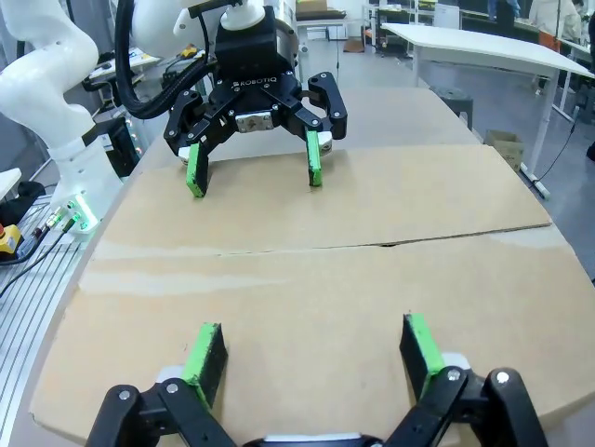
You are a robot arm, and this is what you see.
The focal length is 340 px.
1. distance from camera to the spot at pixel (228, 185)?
It's about 264 millimeters away.
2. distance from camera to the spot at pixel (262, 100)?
It's about 267 millimeters away.
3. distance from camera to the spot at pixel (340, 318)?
It's about 154 millimeters away.
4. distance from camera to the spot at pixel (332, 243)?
It's about 192 millimeters away.
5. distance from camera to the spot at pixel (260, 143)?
It's about 536 millimeters away.
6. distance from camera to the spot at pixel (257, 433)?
It's about 115 millimeters away.
